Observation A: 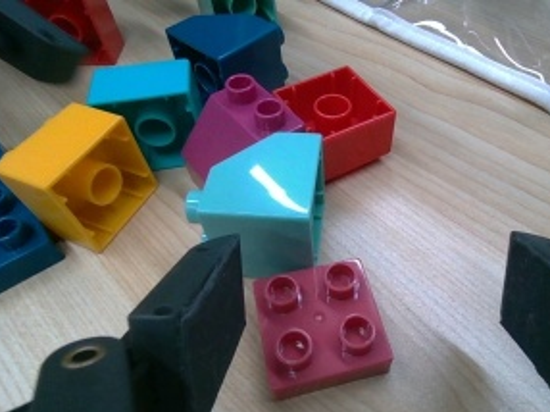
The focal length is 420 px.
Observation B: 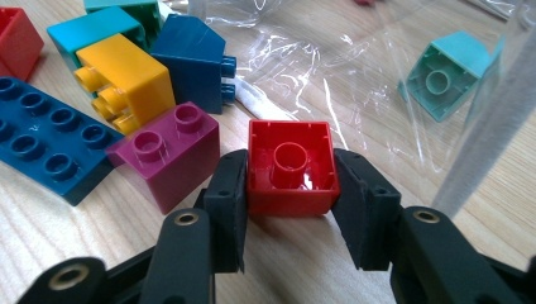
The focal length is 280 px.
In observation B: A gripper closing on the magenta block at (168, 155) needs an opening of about 3.2 cm.
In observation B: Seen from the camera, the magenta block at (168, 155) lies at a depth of 9.2 cm.
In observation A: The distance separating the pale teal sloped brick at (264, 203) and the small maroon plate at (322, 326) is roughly 3.5 cm.
